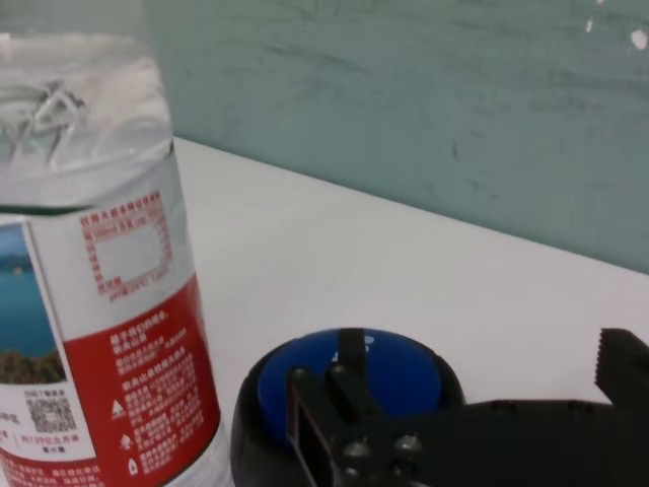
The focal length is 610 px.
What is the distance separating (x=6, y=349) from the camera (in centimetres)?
14.2

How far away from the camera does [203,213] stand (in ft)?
1.503

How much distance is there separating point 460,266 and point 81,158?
0.871 ft

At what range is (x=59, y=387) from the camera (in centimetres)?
14.7

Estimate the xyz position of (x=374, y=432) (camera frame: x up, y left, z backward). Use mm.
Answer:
(-33, -7, -112)

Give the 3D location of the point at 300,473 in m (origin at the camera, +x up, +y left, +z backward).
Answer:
(-0.066, 0.010, -0.185)

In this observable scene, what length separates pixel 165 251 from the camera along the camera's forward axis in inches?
6.08

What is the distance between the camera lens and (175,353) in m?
0.163

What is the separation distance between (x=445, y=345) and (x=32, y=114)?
214mm

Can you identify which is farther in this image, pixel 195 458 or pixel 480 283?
pixel 480 283

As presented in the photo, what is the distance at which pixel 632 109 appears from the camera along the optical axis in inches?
12.69

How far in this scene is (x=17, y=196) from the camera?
129 millimetres

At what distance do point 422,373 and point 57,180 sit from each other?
134 millimetres

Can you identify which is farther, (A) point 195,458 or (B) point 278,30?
(B) point 278,30

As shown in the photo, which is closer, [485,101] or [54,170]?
[54,170]

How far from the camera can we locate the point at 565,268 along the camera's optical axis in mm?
355

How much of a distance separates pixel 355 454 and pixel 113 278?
7.1 centimetres

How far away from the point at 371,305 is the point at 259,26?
290 mm

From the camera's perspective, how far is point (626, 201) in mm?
341

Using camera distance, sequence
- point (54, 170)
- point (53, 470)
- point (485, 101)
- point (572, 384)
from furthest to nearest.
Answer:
point (485, 101), point (572, 384), point (53, 470), point (54, 170)

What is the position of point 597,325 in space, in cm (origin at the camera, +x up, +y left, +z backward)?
(-3.6, -12.9, -30.1)

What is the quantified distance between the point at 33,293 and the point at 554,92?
30.2 cm

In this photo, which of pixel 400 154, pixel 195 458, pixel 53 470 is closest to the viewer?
pixel 53 470
